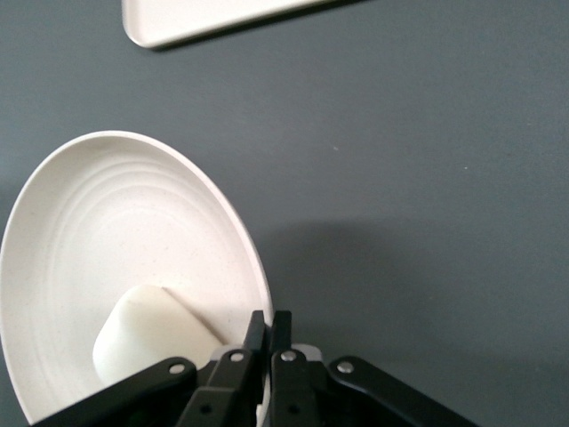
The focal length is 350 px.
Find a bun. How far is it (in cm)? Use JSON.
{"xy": [147, 334], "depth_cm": 18.7}
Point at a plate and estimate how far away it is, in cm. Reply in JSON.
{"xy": [107, 232], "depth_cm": 22.1}
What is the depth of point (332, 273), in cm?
30.5
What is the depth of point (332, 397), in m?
0.106
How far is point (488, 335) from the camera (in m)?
0.266
